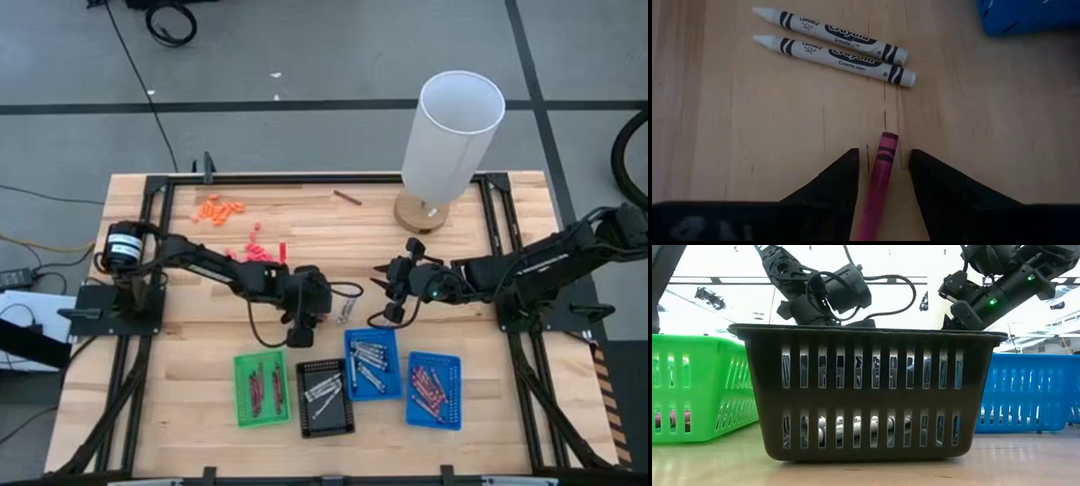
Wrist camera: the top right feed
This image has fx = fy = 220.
Please report the distance between the fingertips and the maroon crayon @ (x=879, y=180). Report lengths in inches. Leave out the unit.
Answer: 0.7
